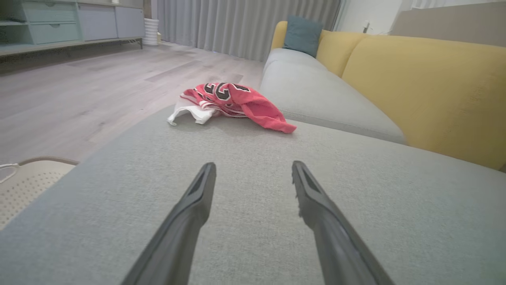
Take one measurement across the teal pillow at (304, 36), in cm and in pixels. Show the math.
Actual size: about 43.1 cm
Opposite edges: (286, 32), (318, 39)
Size in the image = sqrt((318 - 286)^2 + (39 - 32)^2) = 33 px
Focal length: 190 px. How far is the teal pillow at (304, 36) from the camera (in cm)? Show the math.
Distance from the camera = focal length * actual size / size in the image = 190 * 43.1 / 33 = 248.2 cm
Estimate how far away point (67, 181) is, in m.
0.241
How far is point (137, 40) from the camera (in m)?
2.627
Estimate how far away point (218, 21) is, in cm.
326.9
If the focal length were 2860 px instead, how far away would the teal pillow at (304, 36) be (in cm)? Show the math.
Distance from the camera = focal length * actual size / size in the image = 2860 * 43.1 / 33 = 3735.3 cm
